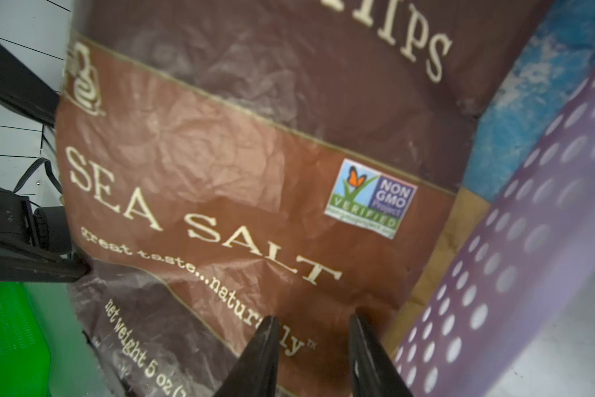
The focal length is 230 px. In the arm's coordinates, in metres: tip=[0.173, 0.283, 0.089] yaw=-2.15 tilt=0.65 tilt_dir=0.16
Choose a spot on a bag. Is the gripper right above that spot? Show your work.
Bag: at (313, 317)
Spot straight below the gripper: (314, 328)
Offset right in the picture ≈ 0.001 m
Offset up in the picture ≈ 0.006 m
Picture right, in the arm's axes = (cos(yaw), sin(yaw)) = (cos(-2.15), sin(-2.15)) = (-0.547, -0.837)
Picture up, in the arm's axes = (-sin(yaw), cos(yaw)) = (0.837, -0.547)
Move = offset right * picture right + offset up * picture up = 0.001 * (-0.547, -0.837) + 0.006 * (0.837, -0.547) = (0.004, -0.004) m
Goal = tip + move = (0.173, 0.283) + (0.004, -0.004) = (0.177, 0.279) m
Distance to move = sqrt(0.004^2 + (-0.004)^2) = 0.006 m
Lined up (within 0.02 m)? 0.006 < 0.02, so yes
